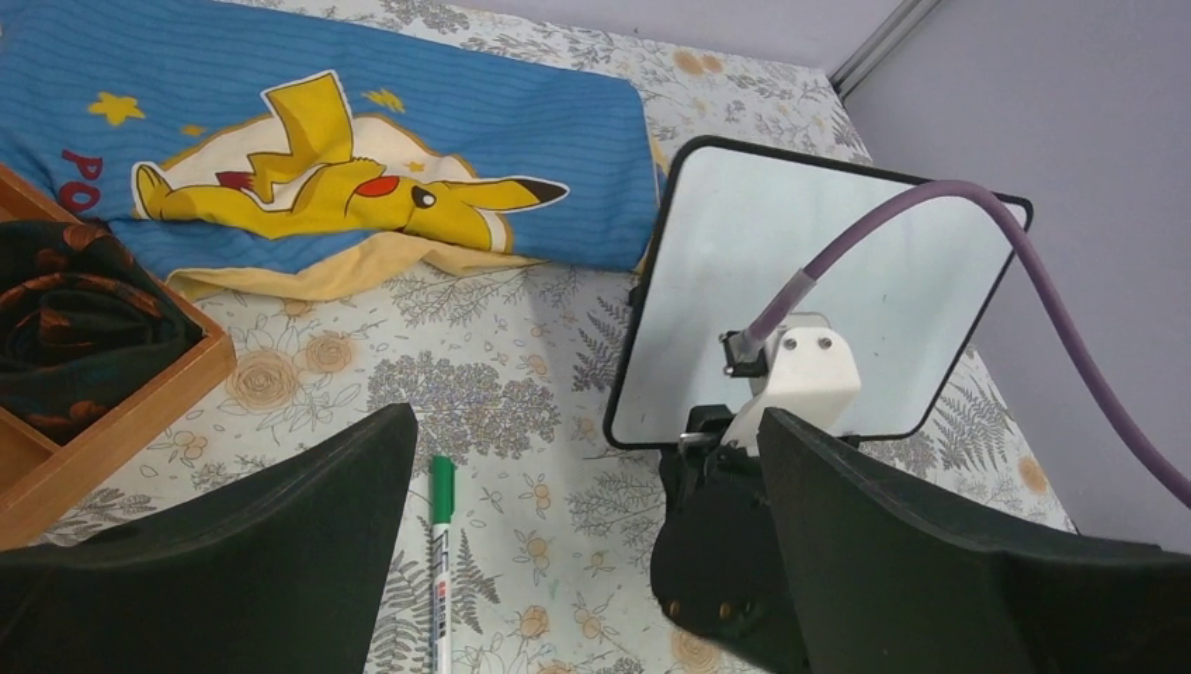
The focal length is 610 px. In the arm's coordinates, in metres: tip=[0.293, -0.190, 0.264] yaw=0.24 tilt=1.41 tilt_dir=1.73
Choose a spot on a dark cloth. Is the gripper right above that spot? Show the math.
Dark cloth: at (97, 330)
Where the gripper would land: (416, 572)
Error right in the picture ~ -0.176 m
Error up in the picture ~ 0.093 m
Picture right, in the arm's axes = (cos(yaw), sin(yaw)) = (cos(0.24), sin(0.24)) = (0.971, 0.238)
Picture up, in the arm's axes = (-sin(yaw), cos(yaw)) = (-0.238, 0.971)
Move = error right * picture right + error up * picture up = -0.176 * (0.971, 0.238) + 0.093 * (-0.238, 0.971) = (-0.193, 0.048) m
Target = tip + move = (0.293, -0.190) + (-0.193, 0.048) = (0.100, -0.142) m
Length of the move = sqrt((-0.193)**2 + 0.048**2) = 0.199 m
Lined up (within 0.02 m)? 0.199 >= 0.02, so no
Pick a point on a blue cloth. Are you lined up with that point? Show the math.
Blue cloth: at (184, 56)
Where the gripper would land: (416, 572)
Error right in the picture ~ -0.210 m
Error up in the picture ~ 0.323 m
Picture right, in the arm's axes = (cos(yaw), sin(yaw)) = (cos(0.24), sin(0.24)) = (0.971, 0.238)
Picture up, in the arm's axes = (-sin(yaw), cos(yaw)) = (-0.238, 0.971)
Move = error right * picture right + error up * picture up = -0.210 * (0.971, 0.238) + 0.323 * (-0.238, 0.971) = (-0.281, 0.264) m
Target = tip + move = (0.293, -0.190) + (-0.281, 0.264) = (0.012, 0.074) m
Length of the move = sqrt((-0.281)**2 + 0.264**2) = 0.386 m
Lined up (within 0.02 m)? 0.386 >= 0.02, so no
